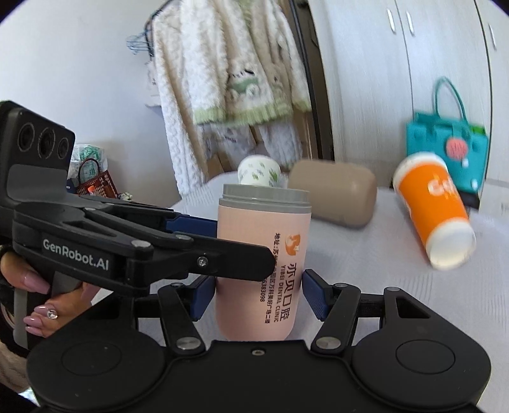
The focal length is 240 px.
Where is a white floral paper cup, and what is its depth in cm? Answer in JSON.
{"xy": [257, 169], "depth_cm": 36.2}
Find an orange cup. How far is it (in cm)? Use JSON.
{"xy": [423, 181], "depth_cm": 23.0}
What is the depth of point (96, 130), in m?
1.01
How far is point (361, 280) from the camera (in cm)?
21.7
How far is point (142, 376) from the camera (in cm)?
4.0
